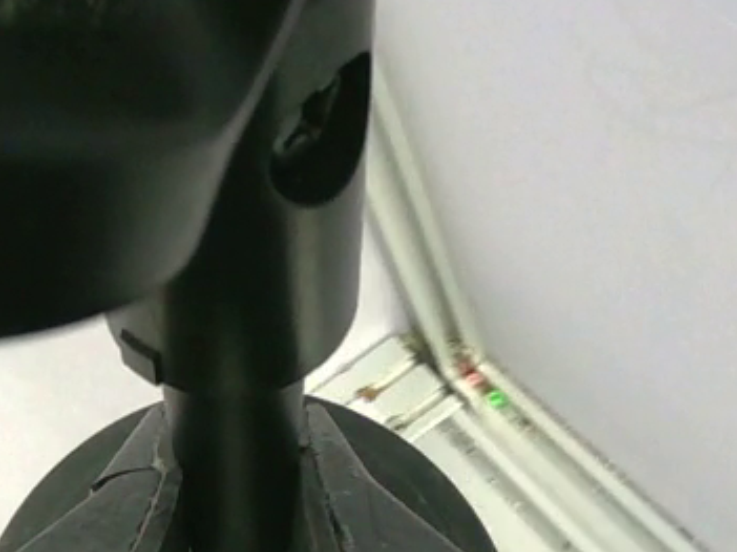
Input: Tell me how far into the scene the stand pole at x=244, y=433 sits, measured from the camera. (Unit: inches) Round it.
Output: I'd say 4 in.
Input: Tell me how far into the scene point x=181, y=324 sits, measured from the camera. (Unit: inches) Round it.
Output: I'd say 4 in.
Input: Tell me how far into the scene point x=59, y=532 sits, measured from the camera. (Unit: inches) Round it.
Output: I'd say 3 in.
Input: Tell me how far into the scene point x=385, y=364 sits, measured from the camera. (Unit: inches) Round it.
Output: I'd say 21 in.
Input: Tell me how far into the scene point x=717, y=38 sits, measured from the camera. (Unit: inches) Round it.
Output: I'd say 9 in.
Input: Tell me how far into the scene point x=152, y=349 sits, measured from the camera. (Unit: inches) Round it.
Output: I'd say 4 in.
